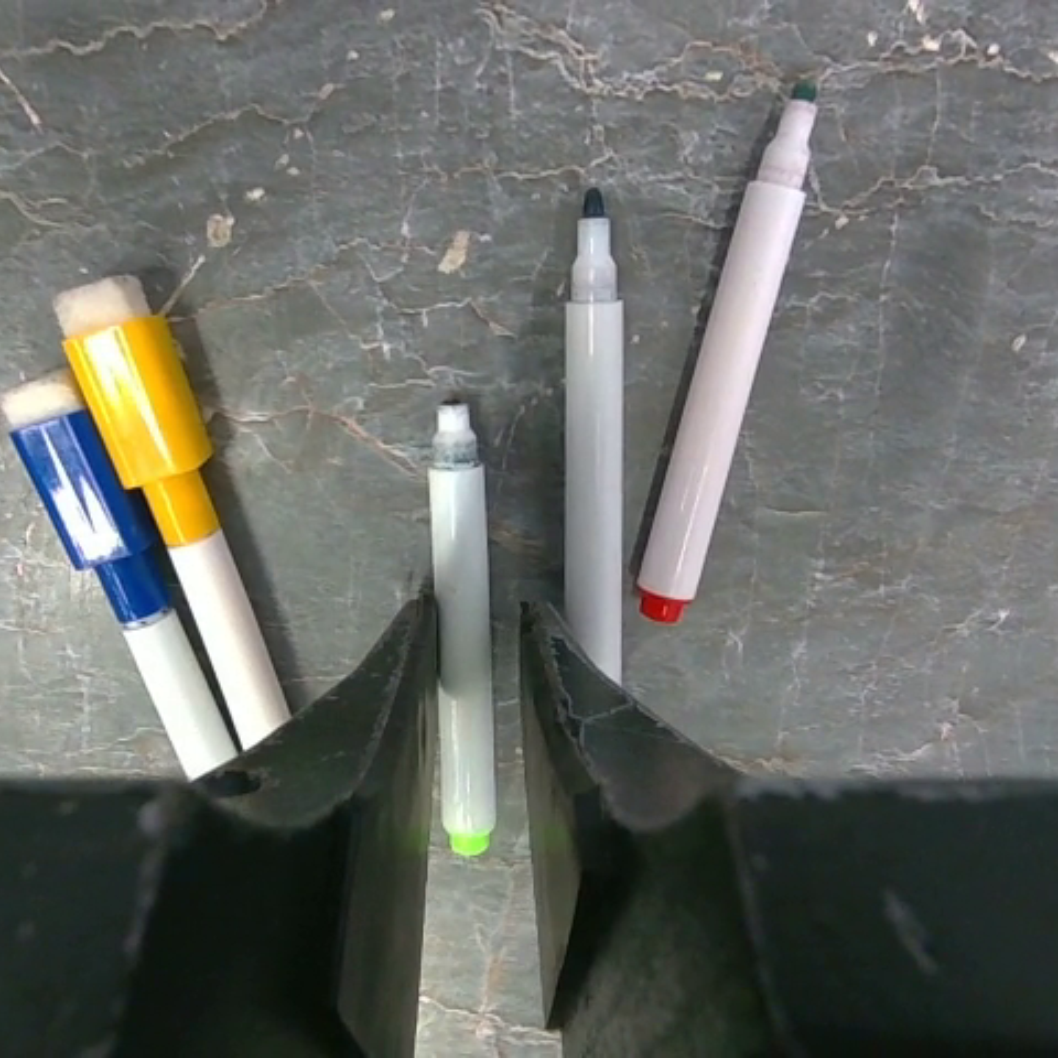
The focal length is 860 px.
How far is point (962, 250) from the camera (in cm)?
13.9
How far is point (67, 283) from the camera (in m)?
0.134
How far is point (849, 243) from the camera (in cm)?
13.8
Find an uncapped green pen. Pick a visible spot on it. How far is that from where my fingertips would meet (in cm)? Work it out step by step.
Where the fingertips would meet: pixel (478, 629), depth ≈ 14.9 cm
Uncapped green pen: pixel (459, 574), depth ≈ 14.1 cm
Ahead = object depth - fingertip depth = 14.1 - 14.9 = -0.8 cm
Right of the fingertips ≈ -0.3 cm
Down from the fingertips ≈ -1.0 cm
Straight-line distance = √(ahead² + right² + down²) = √((-0.8)² + (-0.3)² + (-1.0)²) = 1.3 cm
